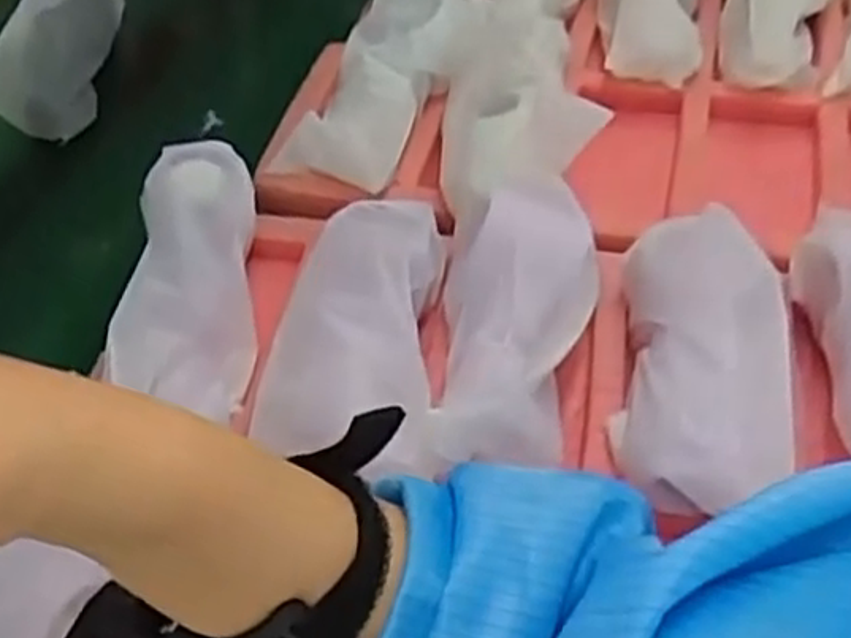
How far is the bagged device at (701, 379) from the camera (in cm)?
49.6
